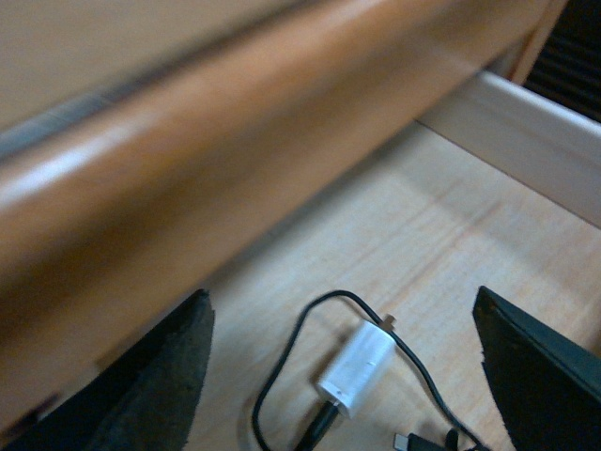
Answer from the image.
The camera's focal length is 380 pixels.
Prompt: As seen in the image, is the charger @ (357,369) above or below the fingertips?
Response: Below.

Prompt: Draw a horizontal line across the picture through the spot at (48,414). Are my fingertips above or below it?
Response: Above.

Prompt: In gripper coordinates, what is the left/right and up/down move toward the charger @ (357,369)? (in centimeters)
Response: 2.3 cm right, 11.2 cm down.

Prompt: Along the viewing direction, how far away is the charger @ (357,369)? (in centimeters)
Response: Approximately 21.8 cm.

